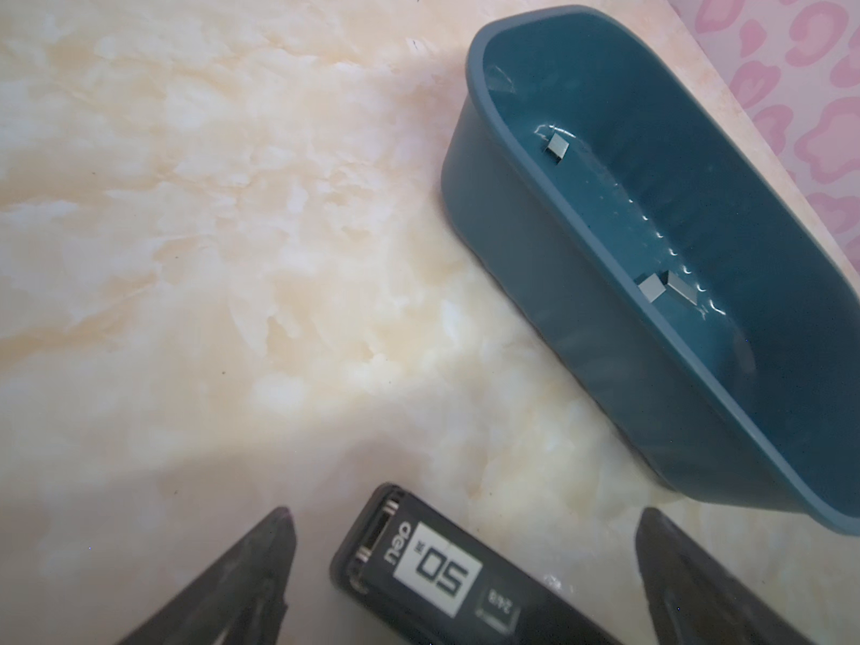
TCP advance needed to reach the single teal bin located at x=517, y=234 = 8.4 centimetres
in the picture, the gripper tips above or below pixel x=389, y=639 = above
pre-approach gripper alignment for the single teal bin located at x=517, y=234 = 2.4 centimetres to the right, then 5.2 centimetres up
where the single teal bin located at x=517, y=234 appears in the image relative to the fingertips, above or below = above
